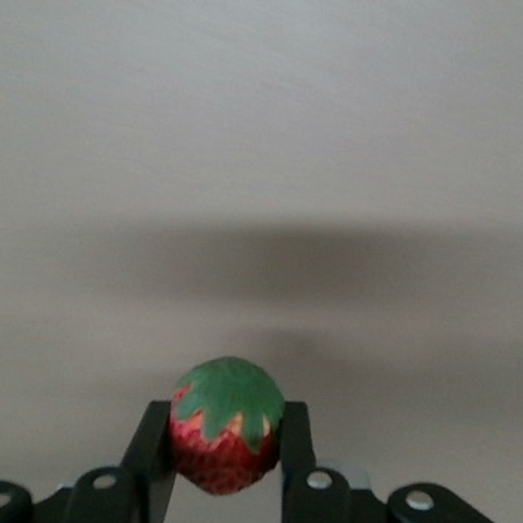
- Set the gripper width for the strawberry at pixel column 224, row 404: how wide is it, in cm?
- About 2.7 cm.
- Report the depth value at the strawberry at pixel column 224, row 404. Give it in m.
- About 0.138 m.
